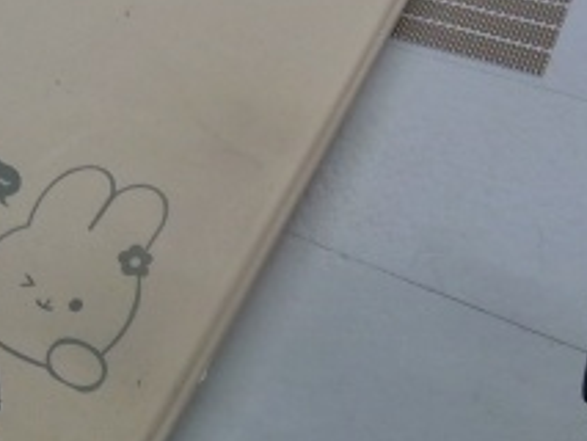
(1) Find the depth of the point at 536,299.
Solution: Roughly 190mm
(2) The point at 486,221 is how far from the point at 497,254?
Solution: Roughly 12mm
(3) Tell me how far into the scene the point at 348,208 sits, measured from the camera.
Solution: Roughly 206mm
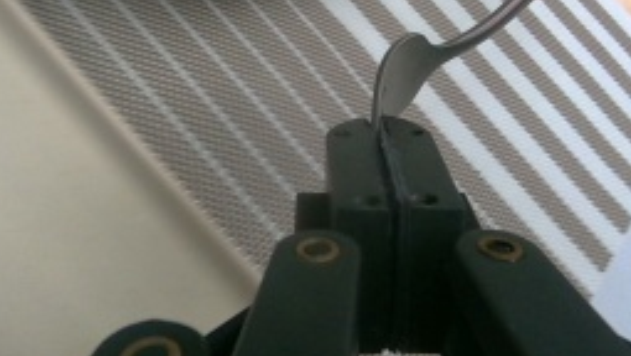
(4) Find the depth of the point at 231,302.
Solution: Roughly 155mm
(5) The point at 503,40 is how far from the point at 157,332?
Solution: Roughly 212mm
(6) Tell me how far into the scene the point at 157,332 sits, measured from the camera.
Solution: Roughly 62mm
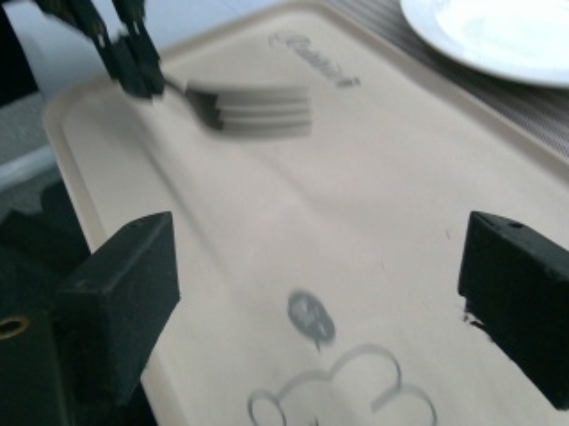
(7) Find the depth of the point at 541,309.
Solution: Roughly 75mm
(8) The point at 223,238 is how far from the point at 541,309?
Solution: Roughly 181mm
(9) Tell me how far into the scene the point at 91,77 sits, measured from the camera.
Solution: Roughly 321mm
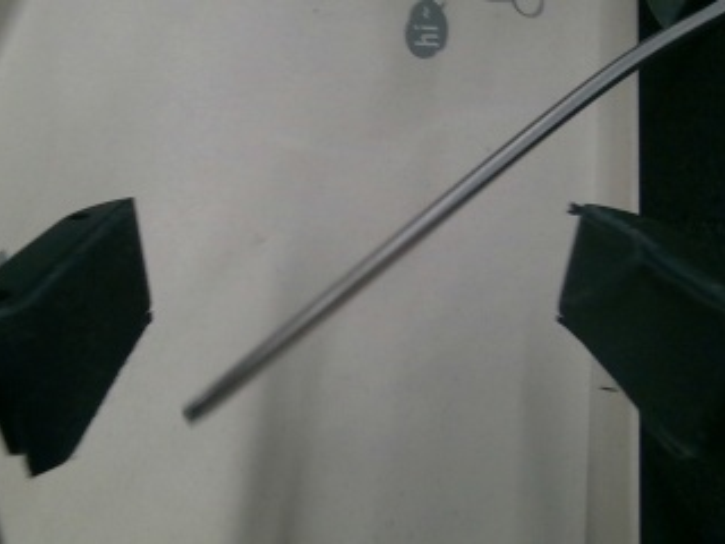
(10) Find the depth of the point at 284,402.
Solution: Roughly 165mm
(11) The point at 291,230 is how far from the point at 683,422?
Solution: Roughly 137mm
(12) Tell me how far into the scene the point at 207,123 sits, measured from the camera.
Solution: Roughly 193mm
